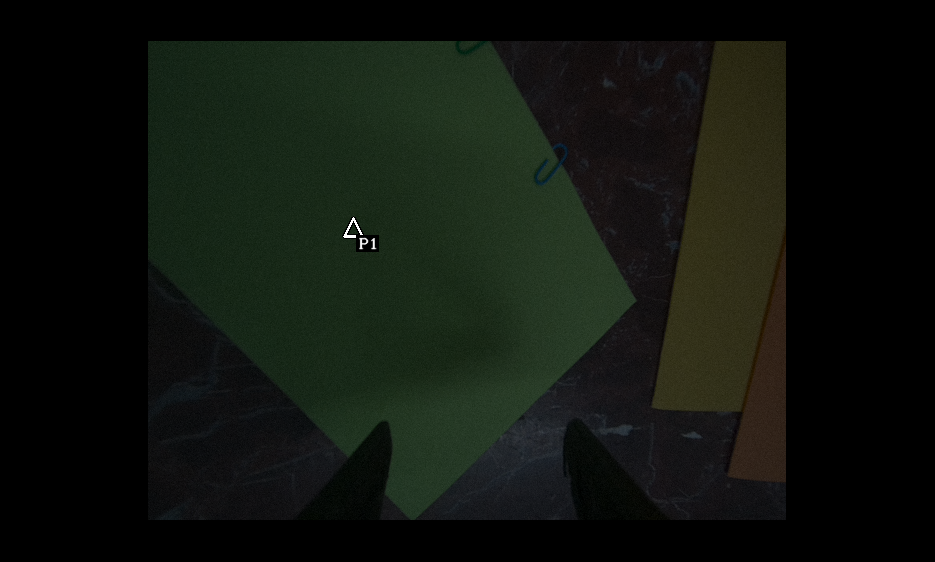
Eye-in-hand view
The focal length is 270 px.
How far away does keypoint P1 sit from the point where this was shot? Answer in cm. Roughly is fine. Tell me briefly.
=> Approximately 11 cm.
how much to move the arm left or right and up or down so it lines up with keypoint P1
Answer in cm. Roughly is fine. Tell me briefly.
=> The offset is 5 cm left and 6 cm up.
